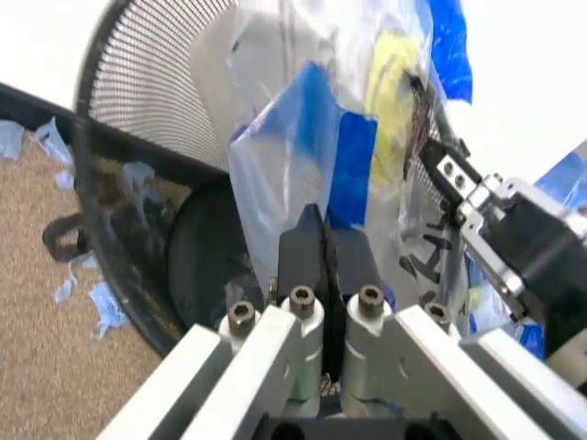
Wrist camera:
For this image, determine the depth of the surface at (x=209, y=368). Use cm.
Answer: about 7.1 cm
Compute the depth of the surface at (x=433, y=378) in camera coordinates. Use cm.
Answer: about 6.5 cm
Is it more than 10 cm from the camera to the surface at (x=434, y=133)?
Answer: yes
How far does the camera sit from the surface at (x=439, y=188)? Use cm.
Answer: about 20.5 cm
